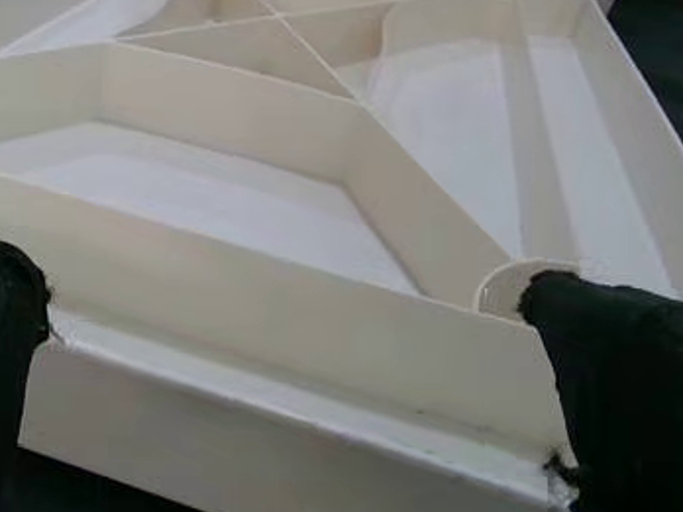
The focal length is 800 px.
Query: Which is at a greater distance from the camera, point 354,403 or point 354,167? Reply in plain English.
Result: That would be point 354,167.
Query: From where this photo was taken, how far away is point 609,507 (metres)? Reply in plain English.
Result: Its depth is about 0.089 m.
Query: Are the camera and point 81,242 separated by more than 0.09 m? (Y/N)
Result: Y
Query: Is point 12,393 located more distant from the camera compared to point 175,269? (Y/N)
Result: N
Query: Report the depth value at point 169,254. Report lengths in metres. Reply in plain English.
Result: 0.162 m or so.
